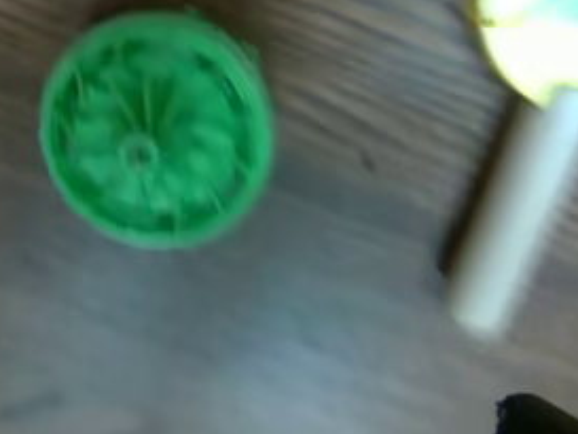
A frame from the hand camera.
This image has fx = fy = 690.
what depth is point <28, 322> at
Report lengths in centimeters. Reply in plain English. Along the camera's viewing axis, point <28, 322> is 19.1 centimeters out.
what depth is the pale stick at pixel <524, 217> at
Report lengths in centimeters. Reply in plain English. Along the camera's viewing axis, the pale stick at pixel <524, 217> is 15.8 centimeters out.
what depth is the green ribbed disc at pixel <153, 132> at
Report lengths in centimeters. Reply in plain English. Along the camera's viewing axis, the green ribbed disc at pixel <153, 132> is 14.2 centimeters out.
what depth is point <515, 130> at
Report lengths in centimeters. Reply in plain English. Along the camera's viewing axis, point <515, 130> is 15.7 centimeters out.
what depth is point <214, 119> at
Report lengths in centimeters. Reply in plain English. Along the camera's viewing axis, point <214, 119> is 14.2 centimeters out.
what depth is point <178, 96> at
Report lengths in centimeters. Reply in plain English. Along the camera's viewing axis, point <178, 96> is 14.0 centimeters out.
